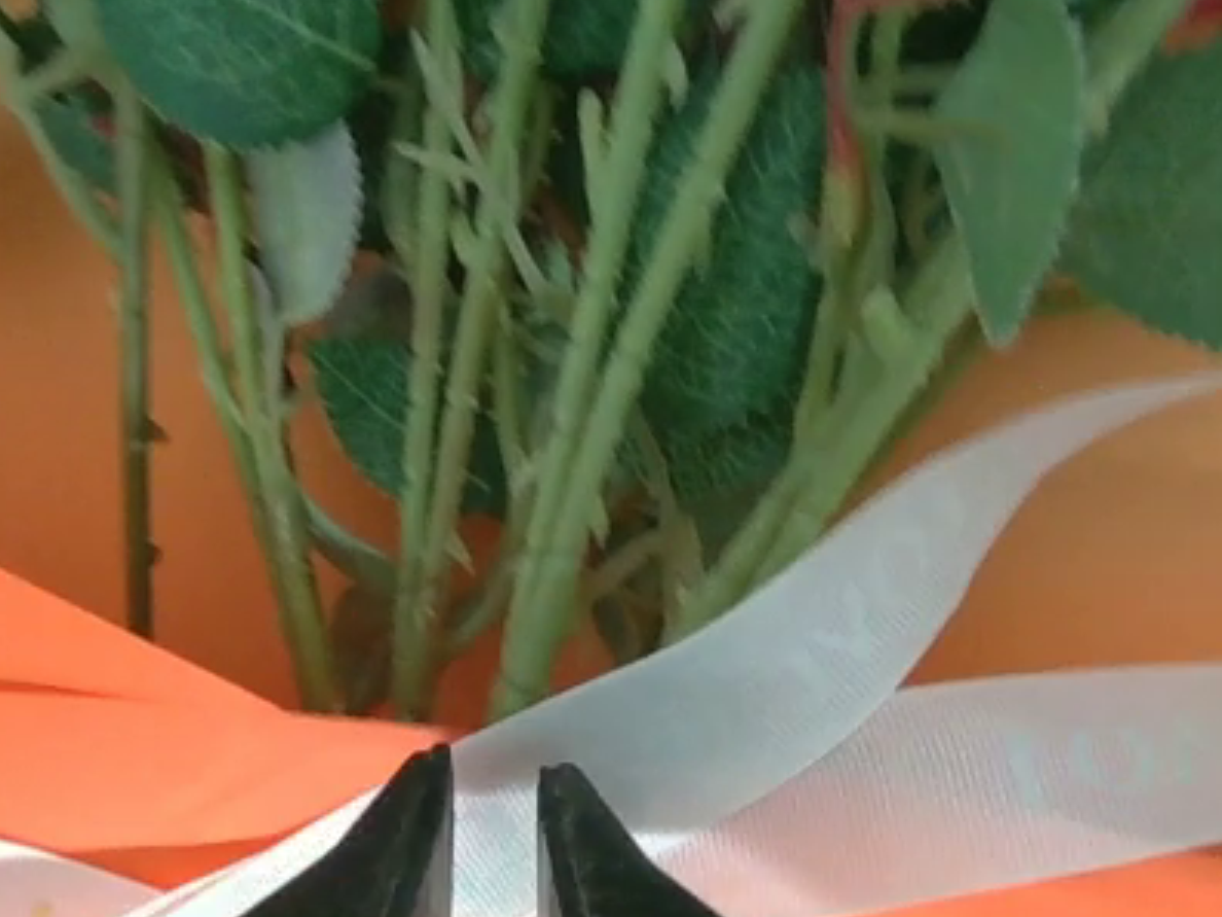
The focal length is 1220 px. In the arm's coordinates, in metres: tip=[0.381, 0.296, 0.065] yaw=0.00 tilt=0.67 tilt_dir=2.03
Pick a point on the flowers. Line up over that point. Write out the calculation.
Flowers: at (563, 359)
Going straight down, the gripper lands at: (493, 785)
Offset right in the image ≈ 0.004 m
Offset up in the image ≈ 0.050 m
Image right, in the arm's axes = (cos(yaw), sin(yaw)) = (cos(0.00), sin(0.00)) = (1.000, 0.000)
Image up, in the arm's axes = (-sin(yaw), cos(yaw)) = (0.000, 1.000)
Move = offset right * image right + offset up * image up = 0.004 * (1.000, 0.000) + 0.050 * (0.000, 1.000) = (0.004, 0.050) m
Goal = tip + move = (0.381, 0.296) + (0.004, 0.050) = (0.385, 0.346) m
Length of the move = sqrt(0.004^2 + 0.050^2) = 0.050 m
Lined up before the move (within 0.02 m)? 0.050 >= 0.02, so no
